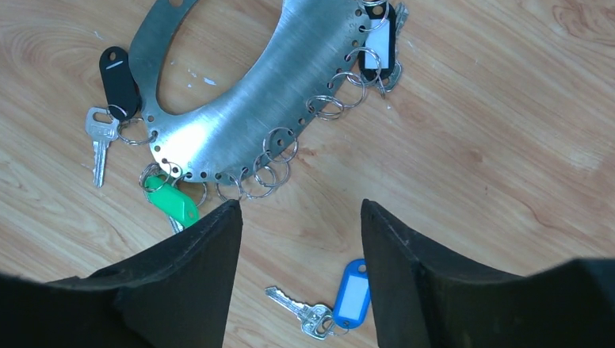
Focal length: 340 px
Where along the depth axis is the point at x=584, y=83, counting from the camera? 20.7 cm
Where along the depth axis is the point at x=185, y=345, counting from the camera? 8.0 cm
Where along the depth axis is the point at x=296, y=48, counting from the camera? 20.7 cm
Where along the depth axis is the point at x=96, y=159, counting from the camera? 22.4 cm
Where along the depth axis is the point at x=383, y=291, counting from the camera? 10.9 cm
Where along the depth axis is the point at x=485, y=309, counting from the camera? 5.0 cm
